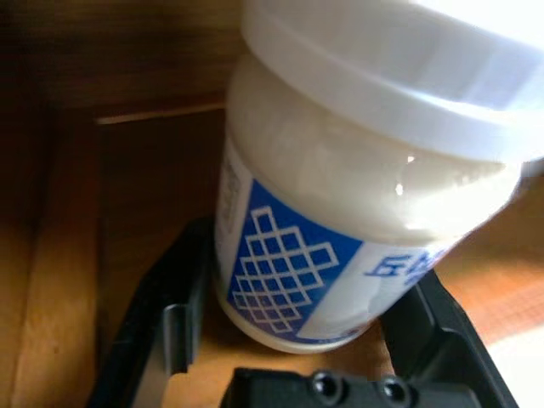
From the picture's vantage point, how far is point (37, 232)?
116 mm

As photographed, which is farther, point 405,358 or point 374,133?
point 405,358

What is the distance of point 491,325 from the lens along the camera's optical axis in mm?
105

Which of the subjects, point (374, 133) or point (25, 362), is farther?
point (25, 362)

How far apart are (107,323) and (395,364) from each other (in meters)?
0.081

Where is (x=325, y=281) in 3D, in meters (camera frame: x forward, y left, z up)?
(0.065, -0.010, -0.015)

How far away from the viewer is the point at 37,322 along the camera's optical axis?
0.315 ft

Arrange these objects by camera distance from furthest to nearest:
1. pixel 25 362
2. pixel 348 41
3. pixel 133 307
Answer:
pixel 25 362 → pixel 133 307 → pixel 348 41

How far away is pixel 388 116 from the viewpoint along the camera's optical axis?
4.8 cm

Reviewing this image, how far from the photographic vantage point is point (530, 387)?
0.288ft

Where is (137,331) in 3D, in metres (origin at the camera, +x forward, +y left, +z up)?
(0.064, 0.026, -0.024)

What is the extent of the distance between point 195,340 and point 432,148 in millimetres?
65

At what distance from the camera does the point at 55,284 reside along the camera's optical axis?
105 mm

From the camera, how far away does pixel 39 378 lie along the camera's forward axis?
8.6 centimetres

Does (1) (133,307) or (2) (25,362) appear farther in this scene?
(2) (25,362)

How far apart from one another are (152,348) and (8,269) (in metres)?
0.063

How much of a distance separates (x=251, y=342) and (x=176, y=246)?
3.6 centimetres

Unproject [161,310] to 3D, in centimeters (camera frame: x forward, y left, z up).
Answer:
(6.8, 2.3, -2.1)

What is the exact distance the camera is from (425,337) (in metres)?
0.073

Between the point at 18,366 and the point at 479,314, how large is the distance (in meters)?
0.137

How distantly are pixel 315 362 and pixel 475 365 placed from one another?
0.133 feet

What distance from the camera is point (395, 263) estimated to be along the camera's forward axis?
2.37 inches

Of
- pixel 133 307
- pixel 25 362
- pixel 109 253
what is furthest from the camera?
pixel 109 253
